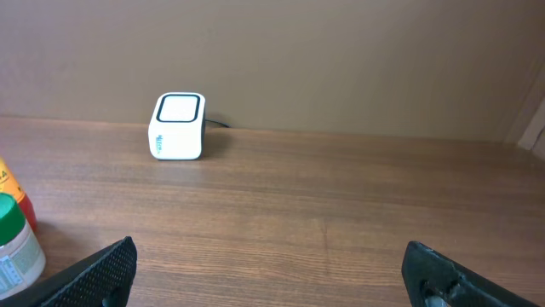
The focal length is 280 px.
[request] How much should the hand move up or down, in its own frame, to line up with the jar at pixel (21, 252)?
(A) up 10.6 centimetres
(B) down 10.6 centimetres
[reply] (B)
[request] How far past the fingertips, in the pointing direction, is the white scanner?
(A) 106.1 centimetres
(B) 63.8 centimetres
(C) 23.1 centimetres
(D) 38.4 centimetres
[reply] (D)
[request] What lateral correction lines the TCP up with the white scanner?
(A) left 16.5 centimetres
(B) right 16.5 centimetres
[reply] (A)
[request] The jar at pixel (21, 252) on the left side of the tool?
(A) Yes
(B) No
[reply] (A)
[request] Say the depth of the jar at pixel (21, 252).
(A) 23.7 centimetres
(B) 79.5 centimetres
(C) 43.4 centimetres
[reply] (A)
